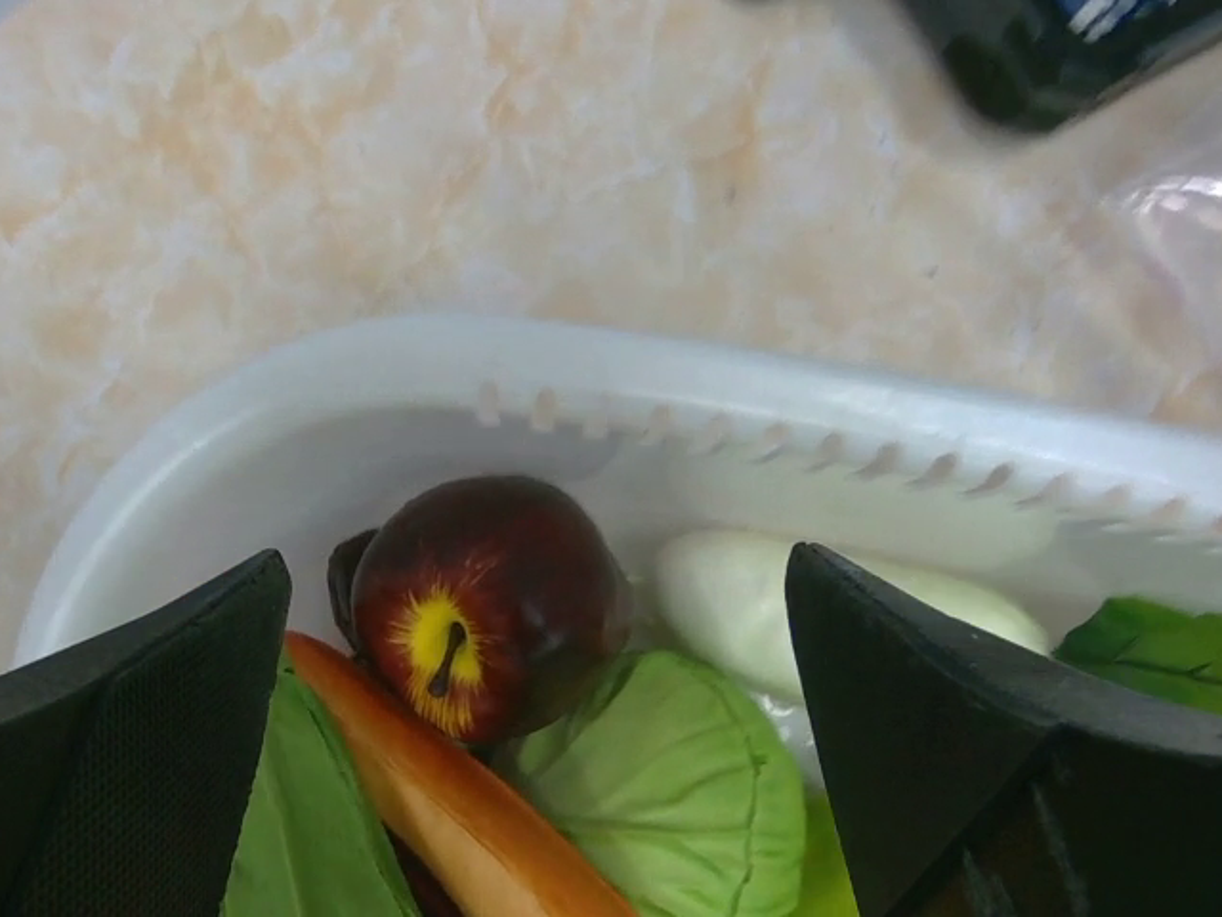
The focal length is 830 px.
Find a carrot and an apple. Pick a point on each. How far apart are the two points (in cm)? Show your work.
Carrot: pixel (508, 868), depth ≈ 19.4 cm
Apple: pixel (480, 591), depth ≈ 20.1 cm
Difference across the image ≈ 6.5 cm
Depth difference = 20.1 − 19.4 = 0.7 cm
Distance = √(difference across the image² + depth difference²) = √(6.5² + 0.7²) = 6.5 cm
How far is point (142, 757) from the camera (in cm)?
9.3
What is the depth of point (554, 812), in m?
0.222
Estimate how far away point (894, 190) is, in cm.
32.6
